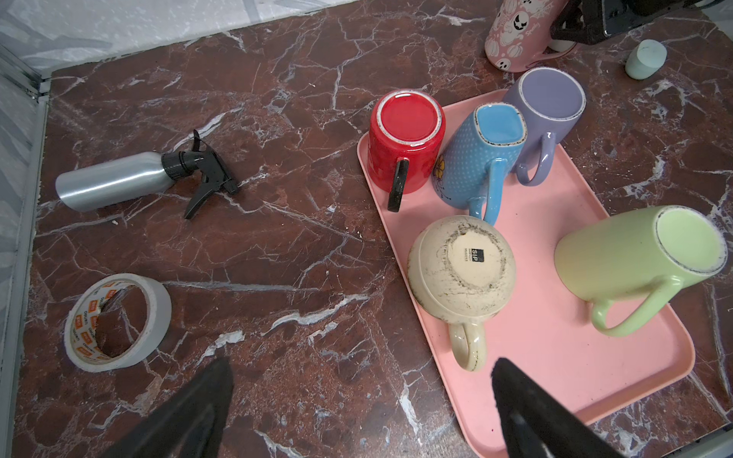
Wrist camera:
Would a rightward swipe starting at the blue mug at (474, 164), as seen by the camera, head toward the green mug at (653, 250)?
Yes
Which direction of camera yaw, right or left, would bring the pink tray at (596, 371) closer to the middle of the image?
Right
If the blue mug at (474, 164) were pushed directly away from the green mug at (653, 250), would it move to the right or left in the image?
Left
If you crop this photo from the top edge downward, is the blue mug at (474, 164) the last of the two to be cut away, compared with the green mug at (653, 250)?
No
